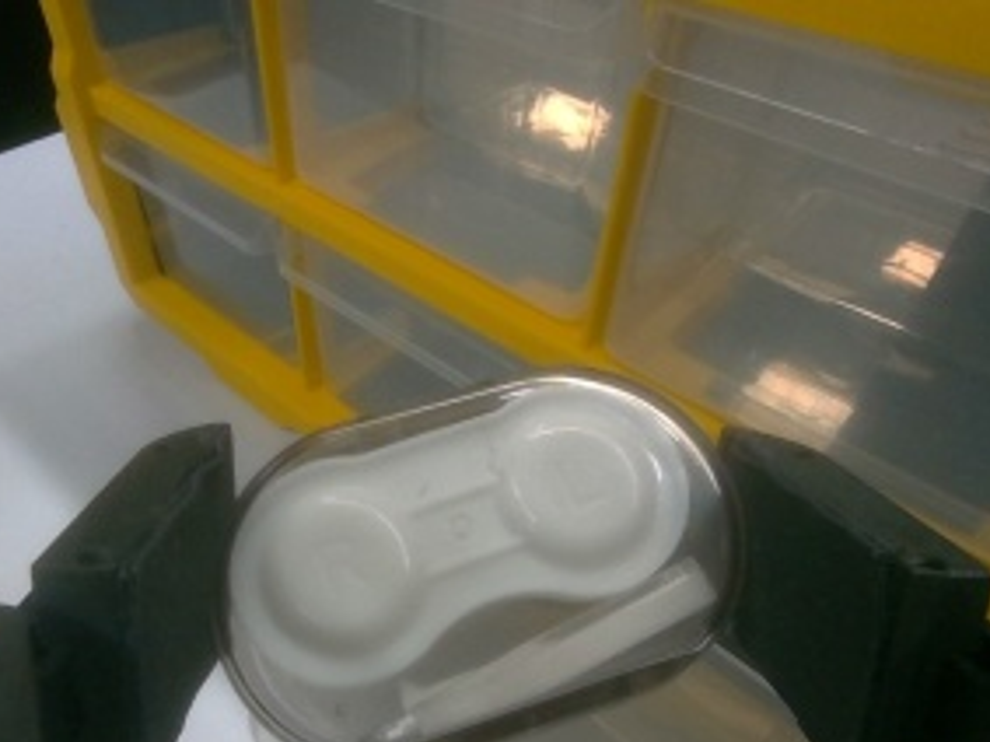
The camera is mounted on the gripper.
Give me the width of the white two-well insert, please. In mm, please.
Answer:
about 32 mm
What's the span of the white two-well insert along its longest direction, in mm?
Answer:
about 53 mm
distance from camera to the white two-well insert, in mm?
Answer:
about 73 mm
